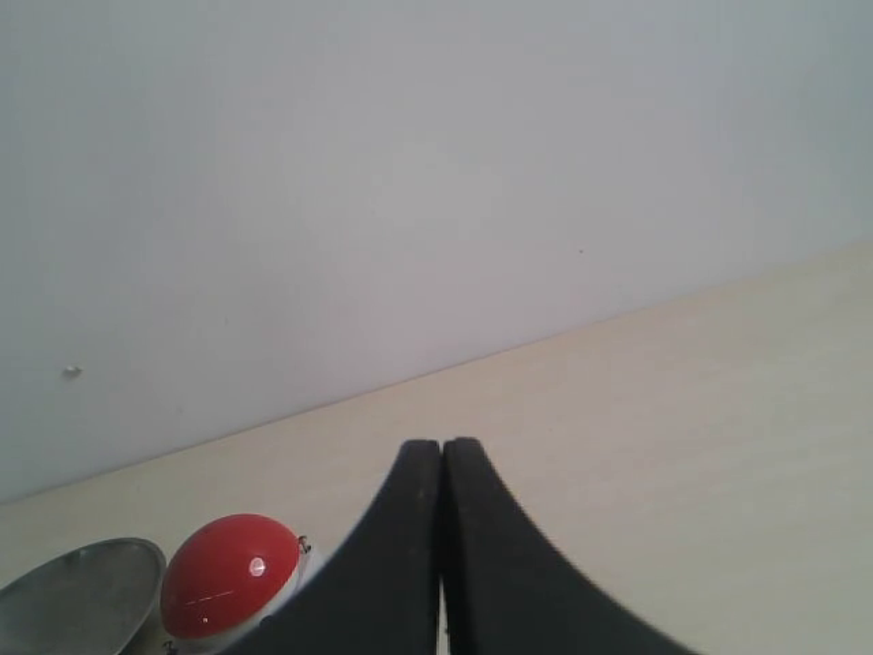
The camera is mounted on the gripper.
### In tool terms, how much left/right and up/down until the tool tip points at the red button at [238, 560]?
Left by 0.118 meters / down by 0.217 meters

### Please tell me the depth of the red button at [238, 560] as seen from the camera.
0.411 meters

